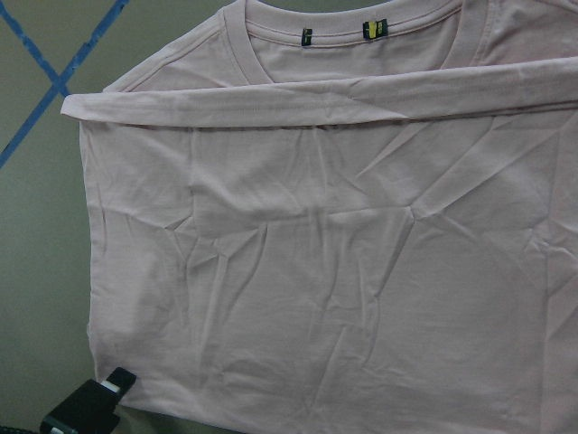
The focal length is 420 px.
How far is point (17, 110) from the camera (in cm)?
41.3
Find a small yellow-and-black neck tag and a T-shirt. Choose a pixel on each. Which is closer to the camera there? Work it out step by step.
Small yellow-and-black neck tag: pixel (374, 29), depth ~ 29.9 cm
T-shirt: pixel (334, 253), depth ~ 33.3 cm
Depths: 29.9 < 33.3
Answer: small yellow-and-black neck tag
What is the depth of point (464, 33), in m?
0.282
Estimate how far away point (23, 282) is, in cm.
44.5
